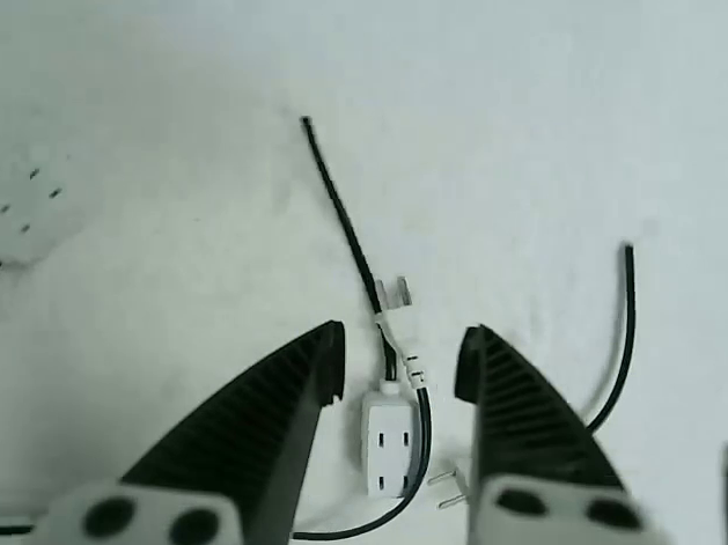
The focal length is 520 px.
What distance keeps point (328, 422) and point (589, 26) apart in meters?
0.23

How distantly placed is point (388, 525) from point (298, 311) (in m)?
0.13

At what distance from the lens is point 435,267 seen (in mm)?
268

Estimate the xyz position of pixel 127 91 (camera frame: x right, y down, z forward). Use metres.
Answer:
(-0.115, -0.088, 0.255)

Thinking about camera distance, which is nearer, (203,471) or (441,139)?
(203,471)

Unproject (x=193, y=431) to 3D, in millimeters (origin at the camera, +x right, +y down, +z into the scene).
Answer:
(-31, 29, 97)

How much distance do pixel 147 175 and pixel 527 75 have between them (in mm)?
192

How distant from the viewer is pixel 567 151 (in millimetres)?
259

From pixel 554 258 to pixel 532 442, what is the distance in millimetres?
193

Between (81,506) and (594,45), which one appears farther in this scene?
(594,45)

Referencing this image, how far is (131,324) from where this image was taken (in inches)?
10.65

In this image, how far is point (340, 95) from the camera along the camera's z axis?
25.5cm

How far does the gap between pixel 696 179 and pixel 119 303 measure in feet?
0.96

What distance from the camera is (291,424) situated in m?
0.10

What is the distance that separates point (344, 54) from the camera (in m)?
0.25

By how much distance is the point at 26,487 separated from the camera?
0.927 feet

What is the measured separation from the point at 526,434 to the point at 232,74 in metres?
0.22

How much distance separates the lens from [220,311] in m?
0.27

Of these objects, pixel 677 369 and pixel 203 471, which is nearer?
pixel 203 471

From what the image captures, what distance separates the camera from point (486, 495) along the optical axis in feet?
0.26

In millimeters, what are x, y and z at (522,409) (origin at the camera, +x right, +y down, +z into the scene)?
(30, 26, 101)
